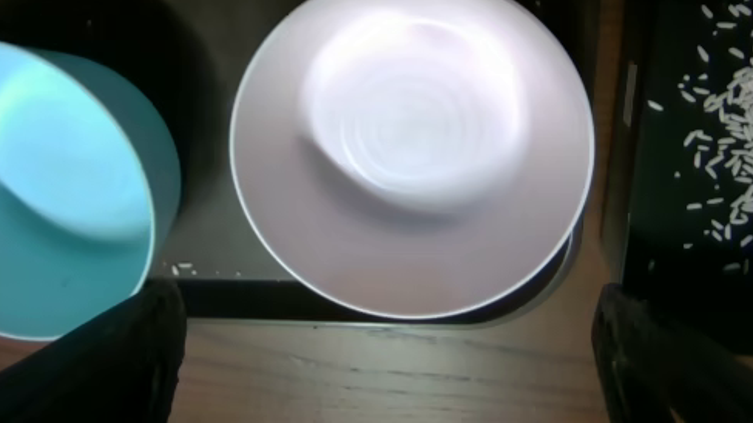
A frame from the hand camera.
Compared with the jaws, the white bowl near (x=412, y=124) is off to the right.
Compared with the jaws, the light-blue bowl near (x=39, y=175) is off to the left.
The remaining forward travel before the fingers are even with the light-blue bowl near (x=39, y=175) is 12.9 cm.
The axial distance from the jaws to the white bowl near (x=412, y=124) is 12.0 cm.
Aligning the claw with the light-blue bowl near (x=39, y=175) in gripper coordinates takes 15.9 cm left and 3.8 cm down.
